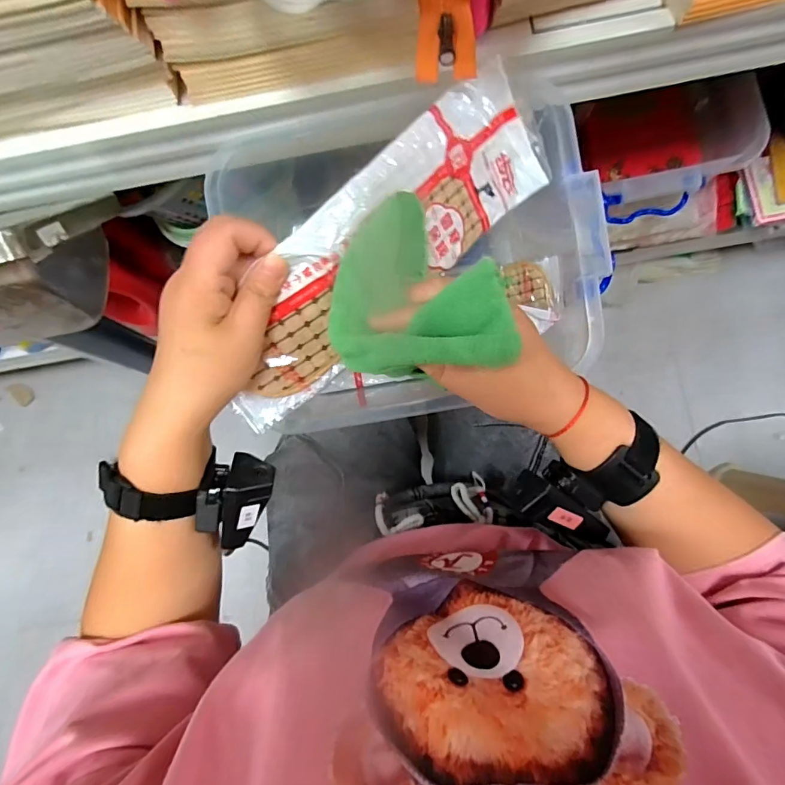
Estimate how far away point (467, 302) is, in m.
0.25
